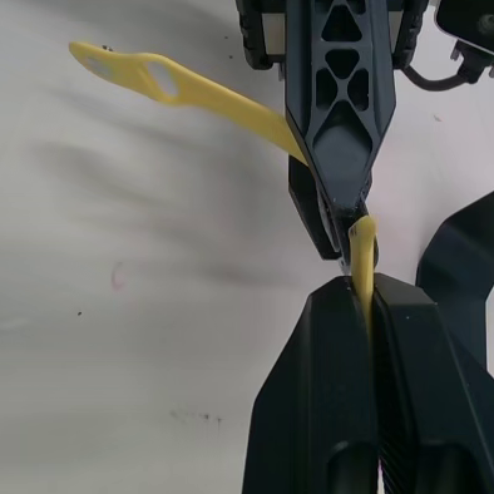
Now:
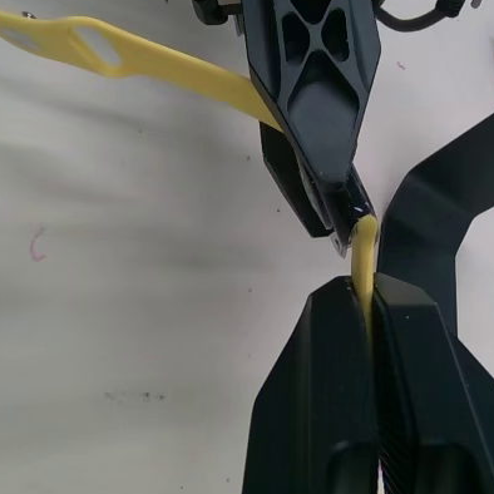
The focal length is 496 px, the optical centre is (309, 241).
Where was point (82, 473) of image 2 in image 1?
[148, 484]
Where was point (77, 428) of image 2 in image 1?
[145, 442]
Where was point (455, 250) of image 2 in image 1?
[486, 295]
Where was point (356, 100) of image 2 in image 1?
moved
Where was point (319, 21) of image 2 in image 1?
moved
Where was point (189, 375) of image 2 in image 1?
[243, 401]
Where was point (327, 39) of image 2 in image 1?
moved
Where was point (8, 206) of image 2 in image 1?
[93, 238]
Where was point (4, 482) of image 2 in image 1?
[83, 486]
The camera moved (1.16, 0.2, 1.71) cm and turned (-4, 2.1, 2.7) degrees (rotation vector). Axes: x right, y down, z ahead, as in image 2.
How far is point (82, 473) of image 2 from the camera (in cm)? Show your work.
Match in image 1: (148, 484)
Lens distortion: small
With the camera's turn undone = (148, 484) rotated by (4, -2.1, -2.7) degrees = (144, 453)
Shift in x = 144 - 82 = 62 px
Pixels from centre = 144 - 309 = -165 px
Depth = (focal length × move right - pixels from centre × move ahead) / shift = (496 × 1.16 - (-165) × 1.71) / 62 = (575.36 - (-282.15)) / 62 = 857.51 / 62 = 13.8 cm
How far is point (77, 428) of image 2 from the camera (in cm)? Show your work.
Match in image 1: (145, 442)
Lens distortion: small
With the camera's turn undone = (145, 442) rotated by (4, -2.1, -2.7) degrees = (138, 413)
Shift in x = 138 - 77 = 61 px
Pixels from centre = 138 - 309 = -171 px
Depth = (focal length × move right - pixels from centre × move ahead) / shift = (496 × 1.16 - (-171) × 1.71) / 61 = (575.36 - (-292.41)) / 61 = 867.77 / 61 = 14.2 cm
